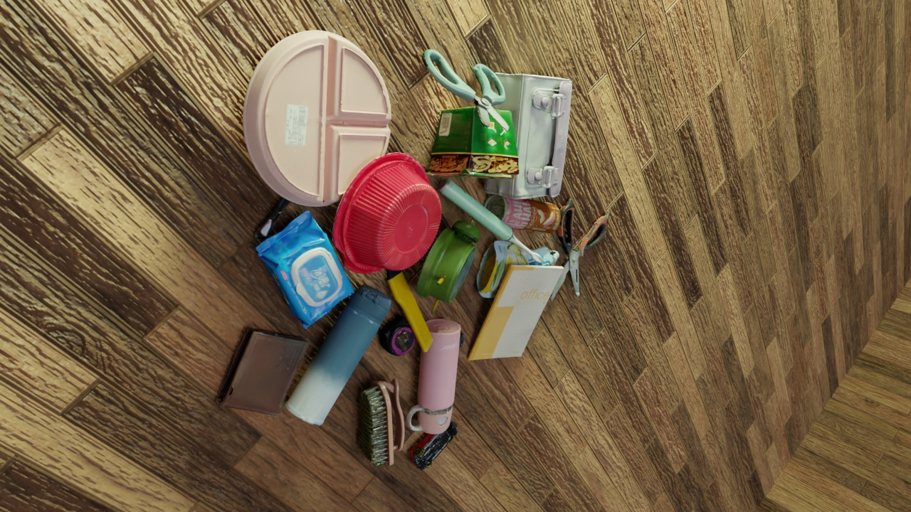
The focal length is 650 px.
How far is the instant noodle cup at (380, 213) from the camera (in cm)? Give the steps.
Opposite edges: (390, 152), (389, 270)
Actual size across the view ≈ 17.2 cm
Size in the image = √((390 − 389)² + (270 − 152)²) = 118 px
Distance = focal length × actual size / size in the image = 650 × 17.2 / 118 = 94.7 cm
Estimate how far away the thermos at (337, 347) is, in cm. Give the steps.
Opposite edges: (378, 290), (300, 419)
Actual size across the view ≈ 22.9 cm
Size in the image = √((378 − 300)² + (419 − 290)²) = 151 px
Distance = focal length × actual size / size in the image = 650 × 22.9 / 151 = 98.6 cm
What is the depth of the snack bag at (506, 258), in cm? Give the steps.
Opposite edges: (478, 293), (558, 251)
Actual size across the view ≈ 16.7 cm
Size in the image = √((558 − 478)² + (293 − 251)²) = 90 px
Distance = focal length × actual size / size in the image = 650 × 16.7 / 90 = 120.6 cm
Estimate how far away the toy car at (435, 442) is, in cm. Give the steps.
Opposite edges: (413, 463), (455, 422)
Actual size across the view ≈ 10.8 cm
Size in the image = √((455 − 413)² + (463 − 422)²) = 59 px
Distance = focal length × actual size / size in the image = 650 × 10.8 / 59 = 119.0 cm
